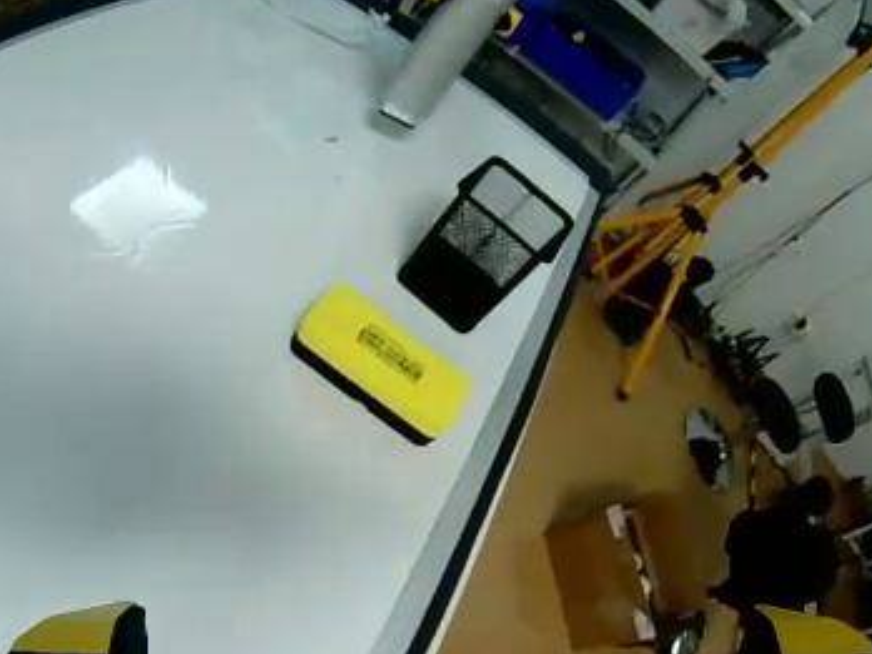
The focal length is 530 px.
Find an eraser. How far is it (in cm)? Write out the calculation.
Location: (382, 362)
Edge pixels: (309, 309), (457, 420)
Apparent size = √((457 - 309)² + (420 - 309)²) = 185 px
Real size ≈ 11.2 cm
Distance from the camera = focal length · real size / apparent size = 530 · 11.2 / 185 = 32.1 cm
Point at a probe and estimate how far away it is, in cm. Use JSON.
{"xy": [439, 23], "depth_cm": 36.0}
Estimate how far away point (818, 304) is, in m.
2.251
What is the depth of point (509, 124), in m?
0.638
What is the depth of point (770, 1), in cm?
124.1
